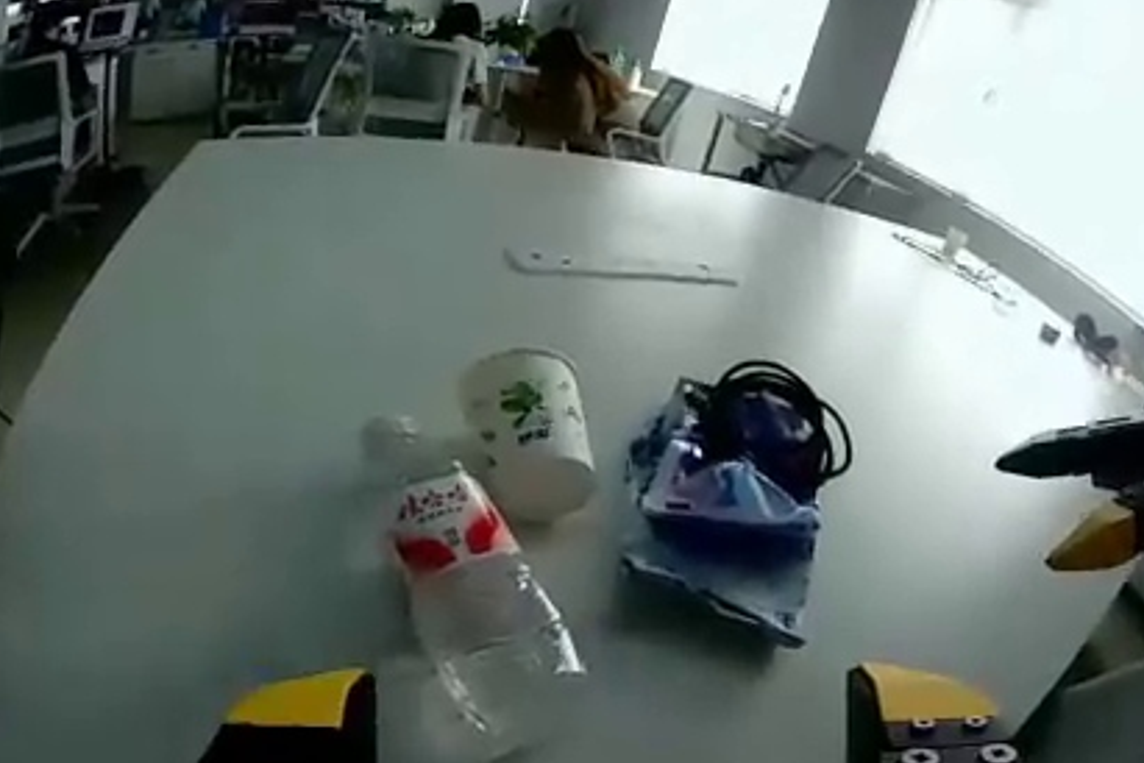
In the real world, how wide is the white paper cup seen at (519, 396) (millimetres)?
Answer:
About 55 millimetres.
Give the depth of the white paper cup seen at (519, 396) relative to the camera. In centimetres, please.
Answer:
It's 30.8 centimetres away.
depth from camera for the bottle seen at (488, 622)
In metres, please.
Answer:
Approximately 0.209 metres.
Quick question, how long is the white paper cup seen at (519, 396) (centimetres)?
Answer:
Around 9.4 centimetres, longest side.
